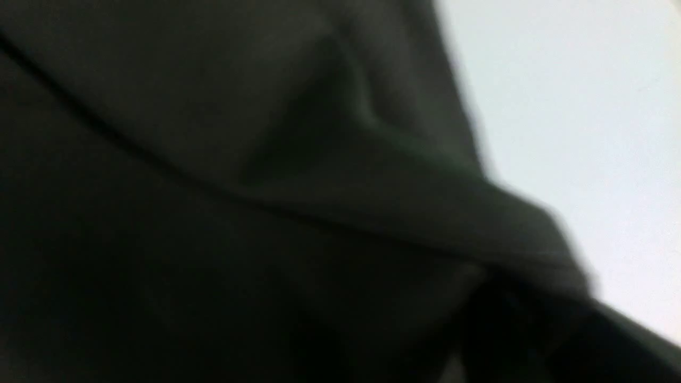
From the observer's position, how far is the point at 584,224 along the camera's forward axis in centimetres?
17.9

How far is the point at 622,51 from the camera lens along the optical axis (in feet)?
0.619

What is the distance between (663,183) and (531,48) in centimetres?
7.7

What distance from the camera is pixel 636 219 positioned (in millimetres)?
186

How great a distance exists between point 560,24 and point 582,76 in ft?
0.071

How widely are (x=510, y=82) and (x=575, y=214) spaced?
5.4 centimetres

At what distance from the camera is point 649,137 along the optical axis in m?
0.190

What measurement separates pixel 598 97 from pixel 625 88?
1.4 centimetres

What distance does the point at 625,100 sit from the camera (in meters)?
0.188

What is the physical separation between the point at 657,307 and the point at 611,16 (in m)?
0.114

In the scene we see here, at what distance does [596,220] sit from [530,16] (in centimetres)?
8.0

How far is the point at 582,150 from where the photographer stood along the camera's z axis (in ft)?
0.593

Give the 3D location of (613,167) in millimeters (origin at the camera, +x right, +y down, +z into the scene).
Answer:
(100, -12, 184)

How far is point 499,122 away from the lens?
171 mm

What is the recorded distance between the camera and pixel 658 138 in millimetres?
192

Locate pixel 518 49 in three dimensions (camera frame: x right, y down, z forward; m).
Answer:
(0.061, -0.055, 0.176)

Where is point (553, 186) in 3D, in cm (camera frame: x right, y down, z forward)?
(7.4, -0.5, 17.6)

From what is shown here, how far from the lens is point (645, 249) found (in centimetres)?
18.6
